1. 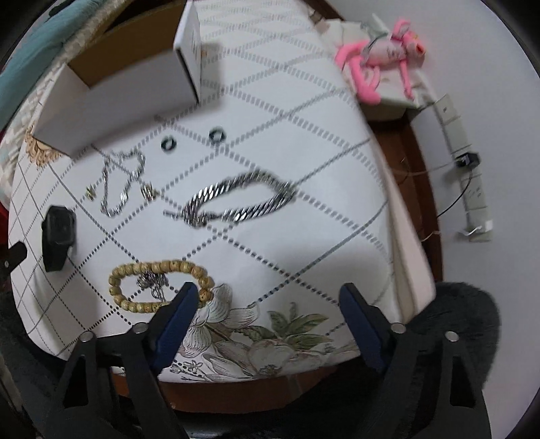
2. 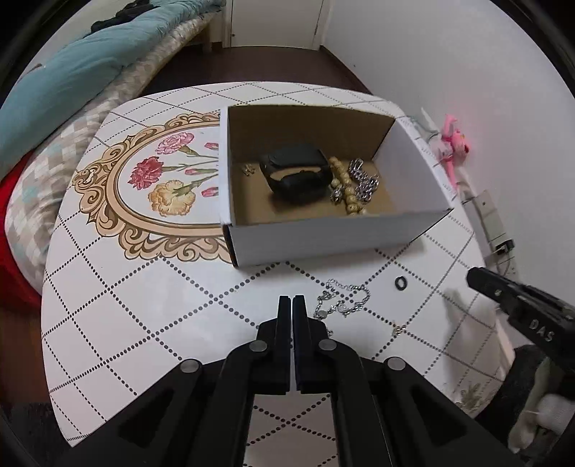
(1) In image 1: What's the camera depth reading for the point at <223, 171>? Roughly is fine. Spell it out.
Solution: One hundred fifty-seven millimetres
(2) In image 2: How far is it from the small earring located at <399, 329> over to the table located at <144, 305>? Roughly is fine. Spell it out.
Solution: Two hundred twenty-four millimetres
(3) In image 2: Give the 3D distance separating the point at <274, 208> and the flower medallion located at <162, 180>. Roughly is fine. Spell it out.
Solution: One hundred twenty-six millimetres
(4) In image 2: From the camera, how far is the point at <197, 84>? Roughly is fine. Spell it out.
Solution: One thousand eighteen millimetres
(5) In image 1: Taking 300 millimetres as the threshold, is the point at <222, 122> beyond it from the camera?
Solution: No
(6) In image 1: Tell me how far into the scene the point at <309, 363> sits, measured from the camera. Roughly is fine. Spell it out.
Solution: One hundred forty-six millimetres
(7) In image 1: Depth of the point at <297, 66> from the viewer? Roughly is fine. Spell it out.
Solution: One hundred sixty-eight millimetres
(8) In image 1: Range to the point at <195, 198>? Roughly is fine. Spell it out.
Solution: One hundred fifty-four millimetres
